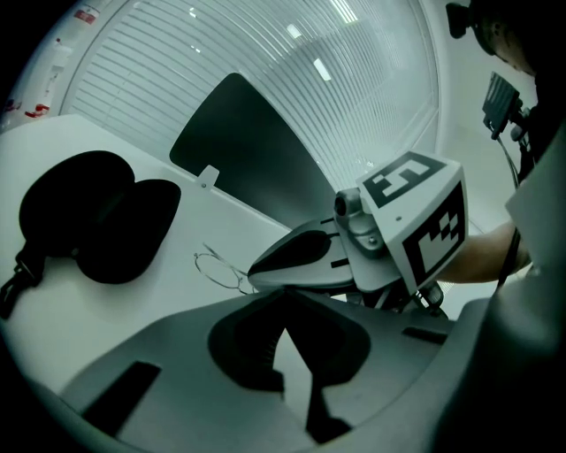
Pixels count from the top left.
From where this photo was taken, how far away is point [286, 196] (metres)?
About 0.417 metres from the camera.
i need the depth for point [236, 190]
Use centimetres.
Around 33.3 centimetres.
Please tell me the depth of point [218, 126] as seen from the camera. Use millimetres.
Maybe 219 millimetres.
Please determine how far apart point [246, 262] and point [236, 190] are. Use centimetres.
About 20.6 centimetres apart.
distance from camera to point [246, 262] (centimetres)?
Roughly 20.9 centimetres from the viewpoint.
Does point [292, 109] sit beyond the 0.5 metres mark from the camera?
No
